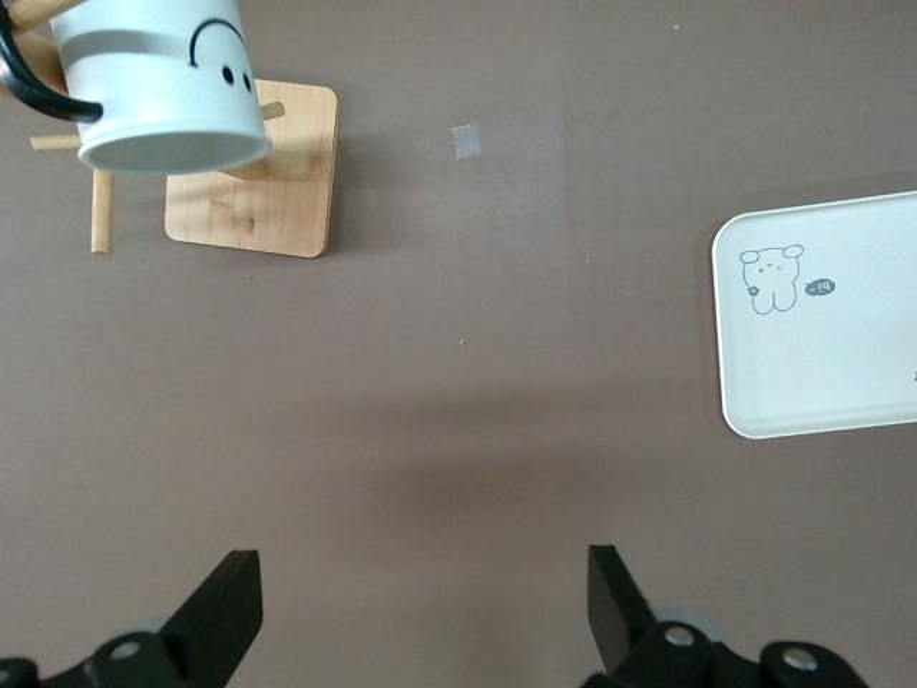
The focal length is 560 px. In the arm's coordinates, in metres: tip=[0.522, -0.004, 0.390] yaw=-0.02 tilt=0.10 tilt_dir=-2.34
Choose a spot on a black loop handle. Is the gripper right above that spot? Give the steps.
Black loop handle: pixel (62, 111)
Where the gripper would land: (478, 349)
Error right in the image ≈ -0.170 m
Error up in the image ≈ 0.156 m
Image right, in the arm's axes = (cos(yaw), sin(yaw)) = (cos(-0.02), sin(-0.02)) = (1.000, -0.020)
Image up, in the arm's axes = (-sin(yaw), cos(yaw)) = (0.020, 1.000)
Move = error right × image right + error up × image up = -0.170 × (1.000, -0.020) + 0.156 × (0.020, 1.000) = (-0.167, 0.159) m
Goal = tip + move = (0.522, -0.004) + (-0.167, 0.159) = (0.355, 0.155) m
Length of the move = √((-0.167)² + 0.159²) = 0.231 m
Lined up (within 0.02 m)? 0.231 ≥ 0.02, so no
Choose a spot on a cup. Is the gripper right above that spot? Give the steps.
Cup: pixel (158, 70)
Where the gripper would land: (478, 349)
Error right in the image ≈ -0.134 m
Error up in the image ≈ 0.175 m
Image right, in the arm's axes = (cos(yaw), sin(yaw)) = (cos(-0.02), sin(-0.02)) = (1.000, -0.020)
Image up, in the arm's axes = (-sin(yaw), cos(yaw)) = (0.020, 1.000)
Move = error right × image right + error up × image up = -0.134 × (1.000, -0.020) + 0.175 × (0.020, 1.000) = (-0.131, 0.178) m
Goal = tip + move = (0.522, -0.004) + (-0.131, 0.178) = (0.391, 0.174) m
Length of the move = √((-0.131)² + 0.178²) = 0.221 m
Lined up (within 0.02 m)? 0.221 ≥ 0.02, so no
